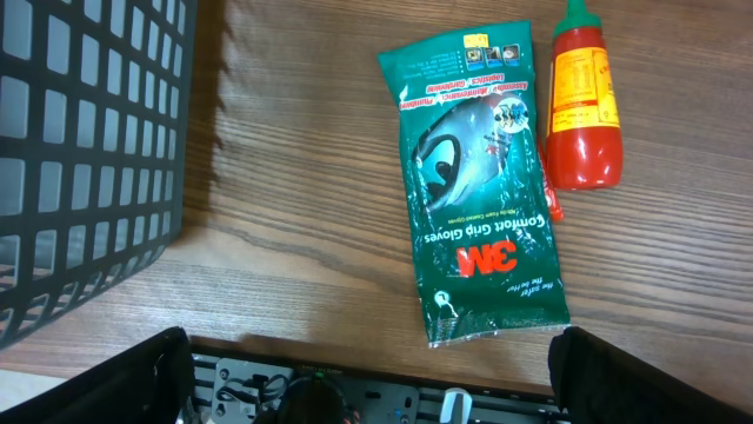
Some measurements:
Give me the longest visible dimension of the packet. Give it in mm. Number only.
286
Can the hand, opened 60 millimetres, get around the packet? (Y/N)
N
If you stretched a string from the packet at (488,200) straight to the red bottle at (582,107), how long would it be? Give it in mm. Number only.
111
